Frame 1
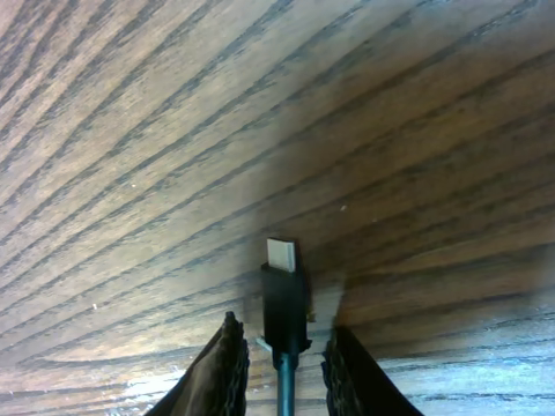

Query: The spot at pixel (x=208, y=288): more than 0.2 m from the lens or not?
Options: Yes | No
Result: No
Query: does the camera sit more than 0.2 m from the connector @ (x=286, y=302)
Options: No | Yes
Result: No
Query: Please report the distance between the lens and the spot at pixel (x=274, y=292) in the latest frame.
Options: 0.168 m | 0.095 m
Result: 0.095 m
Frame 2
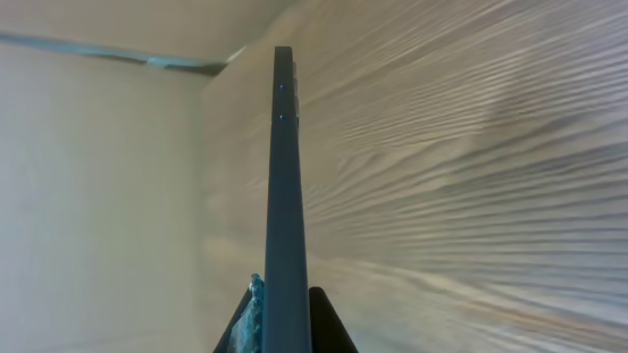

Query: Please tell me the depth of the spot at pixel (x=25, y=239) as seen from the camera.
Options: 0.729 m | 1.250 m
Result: 0.729 m
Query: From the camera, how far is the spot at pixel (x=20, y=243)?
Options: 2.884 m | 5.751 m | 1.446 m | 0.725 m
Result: 0.725 m
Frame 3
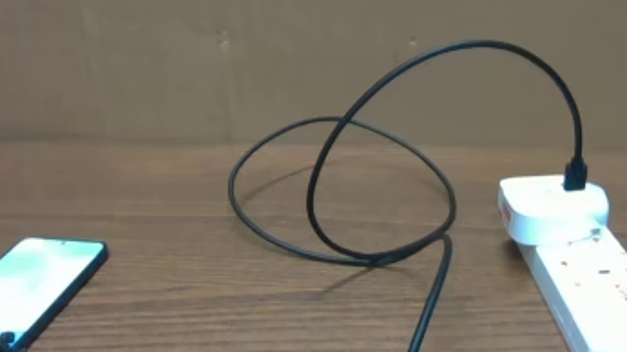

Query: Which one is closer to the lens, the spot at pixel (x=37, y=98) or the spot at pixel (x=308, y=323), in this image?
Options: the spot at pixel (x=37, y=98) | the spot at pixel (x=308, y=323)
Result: the spot at pixel (x=308, y=323)
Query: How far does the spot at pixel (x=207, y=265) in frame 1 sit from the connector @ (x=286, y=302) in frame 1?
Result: 0.025 m.
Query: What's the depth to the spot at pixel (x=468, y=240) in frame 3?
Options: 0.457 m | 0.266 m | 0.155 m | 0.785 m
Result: 0.457 m
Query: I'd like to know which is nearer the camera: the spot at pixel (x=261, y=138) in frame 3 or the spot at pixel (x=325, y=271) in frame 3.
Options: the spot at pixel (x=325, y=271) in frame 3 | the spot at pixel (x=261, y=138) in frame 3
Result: the spot at pixel (x=325, y=271) in frame 3
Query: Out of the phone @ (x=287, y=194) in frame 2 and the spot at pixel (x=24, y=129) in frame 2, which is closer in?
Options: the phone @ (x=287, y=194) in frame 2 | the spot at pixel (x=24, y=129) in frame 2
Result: the phone @ (x=287, y=194) in frame 2
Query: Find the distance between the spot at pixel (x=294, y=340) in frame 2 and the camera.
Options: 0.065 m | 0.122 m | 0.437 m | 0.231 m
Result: 0.065 m
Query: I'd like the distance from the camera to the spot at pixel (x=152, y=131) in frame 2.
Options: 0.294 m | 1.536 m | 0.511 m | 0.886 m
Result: 0.886 m
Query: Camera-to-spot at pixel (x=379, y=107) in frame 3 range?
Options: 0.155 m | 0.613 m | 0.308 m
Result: 0.613 m
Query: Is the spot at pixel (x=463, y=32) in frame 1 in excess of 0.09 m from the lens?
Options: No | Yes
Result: No
